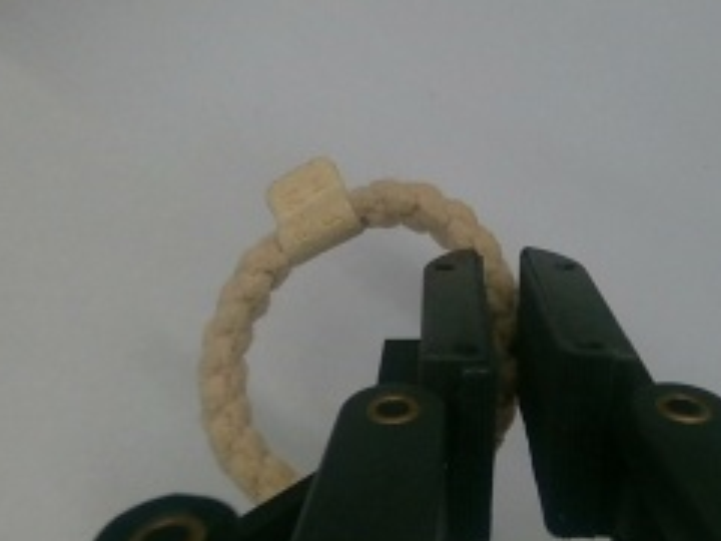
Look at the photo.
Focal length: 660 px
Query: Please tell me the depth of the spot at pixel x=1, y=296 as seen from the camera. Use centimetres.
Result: 17.8
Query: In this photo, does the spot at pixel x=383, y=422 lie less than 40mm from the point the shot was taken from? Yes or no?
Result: no
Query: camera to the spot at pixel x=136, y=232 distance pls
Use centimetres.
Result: 18.9
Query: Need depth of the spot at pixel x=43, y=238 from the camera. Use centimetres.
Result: 18.7
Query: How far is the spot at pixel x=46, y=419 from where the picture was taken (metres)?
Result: 0.163
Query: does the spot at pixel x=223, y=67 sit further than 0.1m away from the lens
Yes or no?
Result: yes
